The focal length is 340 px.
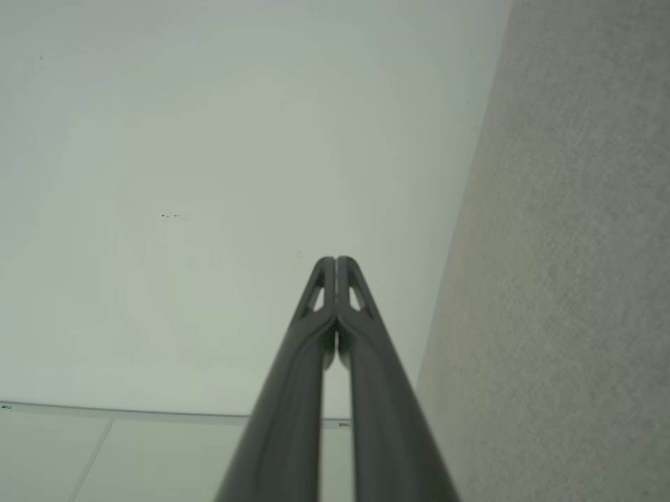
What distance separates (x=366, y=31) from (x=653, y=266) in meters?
0.463

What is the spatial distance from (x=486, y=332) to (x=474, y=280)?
0.053m

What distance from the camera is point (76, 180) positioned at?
0.614m

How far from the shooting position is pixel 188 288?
0.757 meters

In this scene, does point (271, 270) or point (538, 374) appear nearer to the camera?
point (538, 374)

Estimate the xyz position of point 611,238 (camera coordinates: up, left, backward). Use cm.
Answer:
(0.7, -13.9, -16.8)

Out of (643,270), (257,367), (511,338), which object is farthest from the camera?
(257,367)

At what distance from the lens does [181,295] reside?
77.0cm

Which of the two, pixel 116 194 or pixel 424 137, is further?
pixel 116 194

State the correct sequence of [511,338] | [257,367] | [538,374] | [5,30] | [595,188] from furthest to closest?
[257,367]
[5,30]
[511,338]
[538,374]
[595,188]

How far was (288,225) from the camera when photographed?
0.661 meters

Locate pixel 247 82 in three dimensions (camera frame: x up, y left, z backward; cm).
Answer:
(25.9, 13.4, -51.4)

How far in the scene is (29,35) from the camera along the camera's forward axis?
475 millimetres

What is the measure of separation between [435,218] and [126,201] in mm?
587

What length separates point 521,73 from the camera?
0.250 metres

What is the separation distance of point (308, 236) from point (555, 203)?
504 millimetres

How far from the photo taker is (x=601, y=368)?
0.174 m

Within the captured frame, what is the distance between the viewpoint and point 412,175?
1.946 ft

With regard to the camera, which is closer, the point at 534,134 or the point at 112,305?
the point at 534,134

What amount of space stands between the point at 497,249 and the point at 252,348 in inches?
28.76

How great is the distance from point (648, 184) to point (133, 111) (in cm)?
64.5

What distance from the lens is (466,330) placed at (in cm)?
35.4

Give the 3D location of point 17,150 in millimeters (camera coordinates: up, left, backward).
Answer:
(180, 568, -579)
